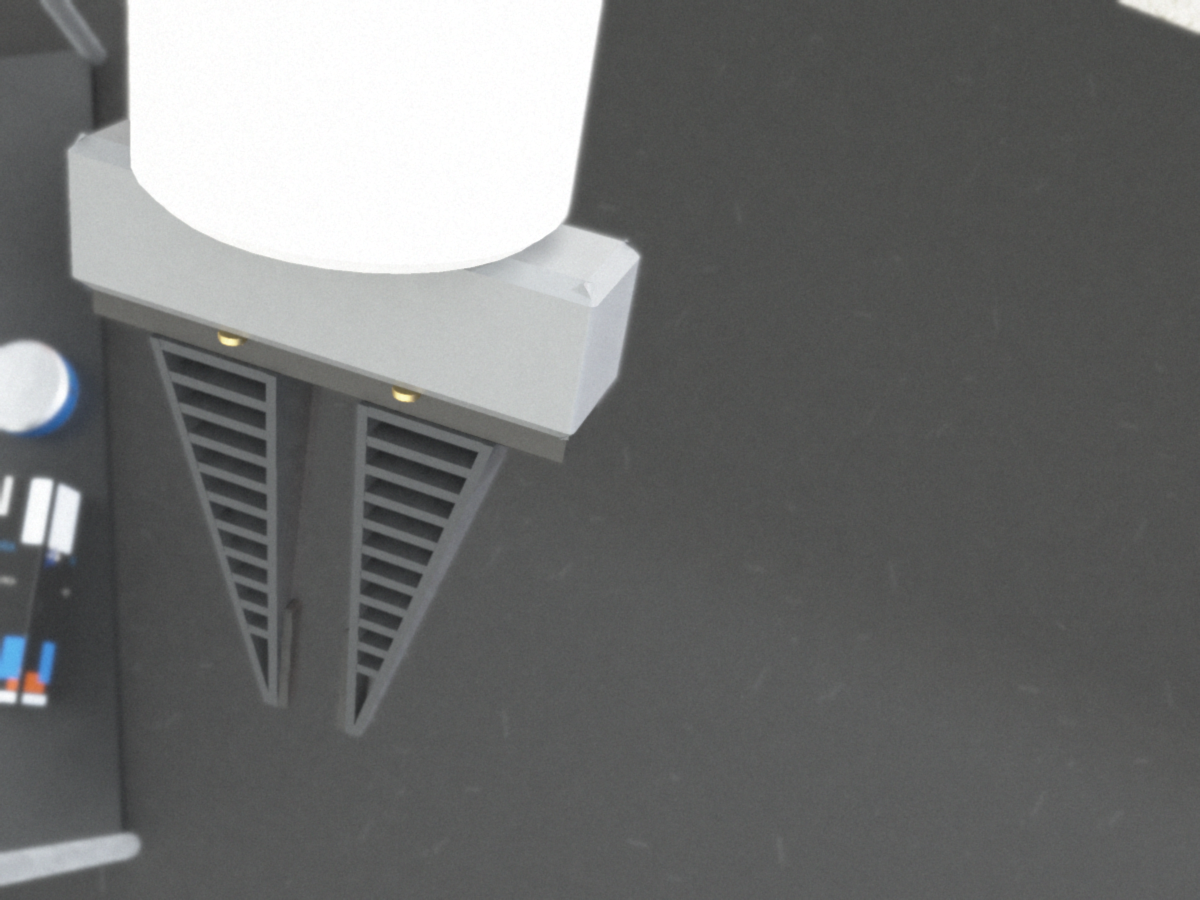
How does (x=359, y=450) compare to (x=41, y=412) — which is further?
(x=41, y=412)

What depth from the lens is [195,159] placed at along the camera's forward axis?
0.667 feet

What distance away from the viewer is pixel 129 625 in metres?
1.28

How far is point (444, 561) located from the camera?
265 mm

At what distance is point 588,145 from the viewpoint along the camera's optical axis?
54.14 inches

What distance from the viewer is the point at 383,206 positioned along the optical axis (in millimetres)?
202

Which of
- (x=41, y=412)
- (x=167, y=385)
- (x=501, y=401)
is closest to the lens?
(x=501, y=401)

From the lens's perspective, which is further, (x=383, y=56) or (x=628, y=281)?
(x=628, y=281)

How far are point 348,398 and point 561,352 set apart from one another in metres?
1.12

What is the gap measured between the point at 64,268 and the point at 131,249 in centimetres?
118.0

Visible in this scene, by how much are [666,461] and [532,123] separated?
110.3 centimetres

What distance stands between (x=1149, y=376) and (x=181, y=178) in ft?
4.13

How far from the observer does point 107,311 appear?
0.840 feet

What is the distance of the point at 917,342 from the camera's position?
1330 mm

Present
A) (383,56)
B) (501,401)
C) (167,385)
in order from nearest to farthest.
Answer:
1. (383,56)
2. (501,401)
3. (167,385)

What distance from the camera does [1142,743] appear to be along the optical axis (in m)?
1.25

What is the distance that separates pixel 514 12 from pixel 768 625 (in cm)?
111.3

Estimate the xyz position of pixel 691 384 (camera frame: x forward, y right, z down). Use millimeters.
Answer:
(1323, 87, -62)

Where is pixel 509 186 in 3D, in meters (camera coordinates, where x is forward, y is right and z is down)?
(0.211, -0.014, -0.040)

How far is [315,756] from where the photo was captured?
125.1 centimetres

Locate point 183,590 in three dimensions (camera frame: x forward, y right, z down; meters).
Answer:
(1.283, -0.382, 0.129)

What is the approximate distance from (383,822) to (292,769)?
9.5cm

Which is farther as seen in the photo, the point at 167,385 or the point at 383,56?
the point at 167,385
